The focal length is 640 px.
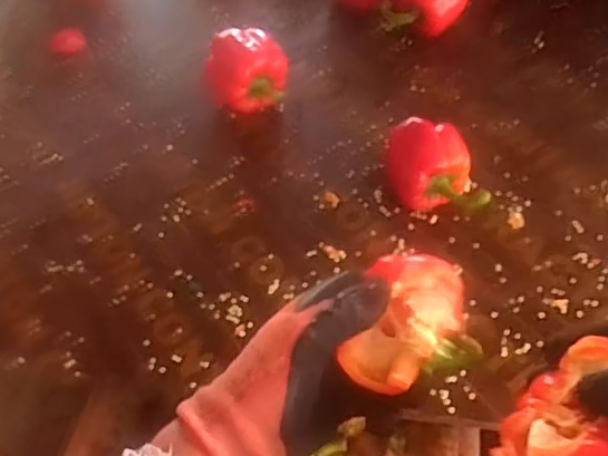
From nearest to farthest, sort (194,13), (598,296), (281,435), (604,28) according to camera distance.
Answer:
1. (281,435)
2. (598,296)
3. (604,28)
4. (194,13)

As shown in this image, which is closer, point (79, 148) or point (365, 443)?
point (365, 443)

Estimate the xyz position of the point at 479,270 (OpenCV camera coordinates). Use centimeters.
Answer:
(15.5, 3.7, 56.8)

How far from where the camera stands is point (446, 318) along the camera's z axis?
1.218 ft

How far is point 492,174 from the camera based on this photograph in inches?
25.10

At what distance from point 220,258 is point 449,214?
8.68 inches

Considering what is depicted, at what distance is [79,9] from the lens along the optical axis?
0.90 metres

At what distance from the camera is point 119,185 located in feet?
2.21

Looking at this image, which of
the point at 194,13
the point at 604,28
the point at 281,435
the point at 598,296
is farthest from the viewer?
the point at 194,13

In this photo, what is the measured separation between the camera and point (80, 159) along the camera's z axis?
706 mm

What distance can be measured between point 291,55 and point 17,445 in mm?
539

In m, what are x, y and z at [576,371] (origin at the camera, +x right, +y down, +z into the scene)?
(0.138, 0.073, 0.327)

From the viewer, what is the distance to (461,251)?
0.58 metres

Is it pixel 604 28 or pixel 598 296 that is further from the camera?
pixel 604 28

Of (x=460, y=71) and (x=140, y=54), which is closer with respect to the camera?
(x=460, y=71)

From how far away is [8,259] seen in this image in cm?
61.3

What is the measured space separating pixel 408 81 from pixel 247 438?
51.0cm

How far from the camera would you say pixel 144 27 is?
2.868ft

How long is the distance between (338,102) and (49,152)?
333 mm

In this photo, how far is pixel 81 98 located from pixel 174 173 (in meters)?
0.19

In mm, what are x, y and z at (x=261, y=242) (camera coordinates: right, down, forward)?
(-40, 14, 603)

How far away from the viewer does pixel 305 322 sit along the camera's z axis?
0.35 meters

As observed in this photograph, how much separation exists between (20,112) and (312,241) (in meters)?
0.42
